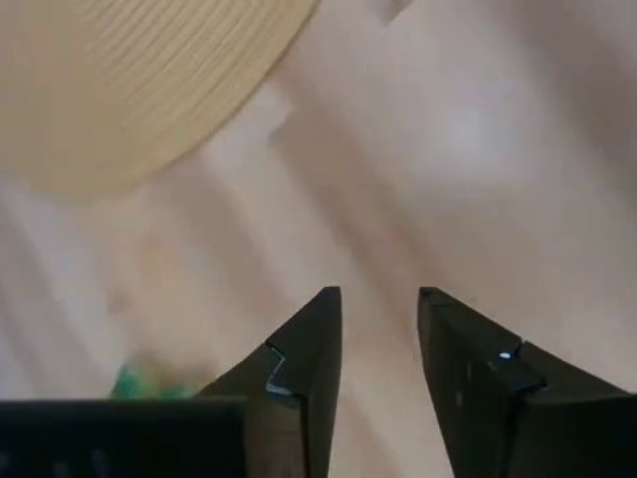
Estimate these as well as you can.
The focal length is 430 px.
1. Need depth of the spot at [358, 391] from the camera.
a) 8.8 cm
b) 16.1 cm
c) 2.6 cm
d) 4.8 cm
b)
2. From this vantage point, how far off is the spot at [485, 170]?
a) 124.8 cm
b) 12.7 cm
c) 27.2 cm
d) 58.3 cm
b)
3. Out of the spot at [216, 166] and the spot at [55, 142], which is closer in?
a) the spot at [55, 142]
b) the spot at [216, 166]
b)
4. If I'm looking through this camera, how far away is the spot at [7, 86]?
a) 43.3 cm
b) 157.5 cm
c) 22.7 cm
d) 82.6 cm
c)
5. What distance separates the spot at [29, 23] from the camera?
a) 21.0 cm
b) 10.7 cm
a)
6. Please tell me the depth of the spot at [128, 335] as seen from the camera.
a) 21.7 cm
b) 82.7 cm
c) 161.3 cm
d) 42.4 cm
a)
